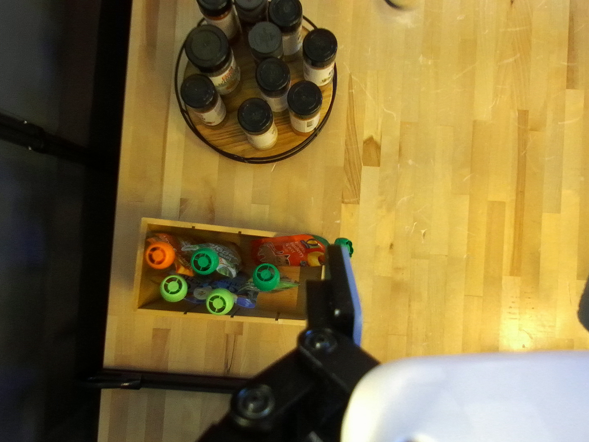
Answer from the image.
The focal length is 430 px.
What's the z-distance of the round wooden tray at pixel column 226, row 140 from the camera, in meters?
about 0.651 m

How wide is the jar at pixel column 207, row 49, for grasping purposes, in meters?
about 0.047 m

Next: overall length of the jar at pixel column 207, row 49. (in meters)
about 0.092 m

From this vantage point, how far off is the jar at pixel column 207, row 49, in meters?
about 0.529 m

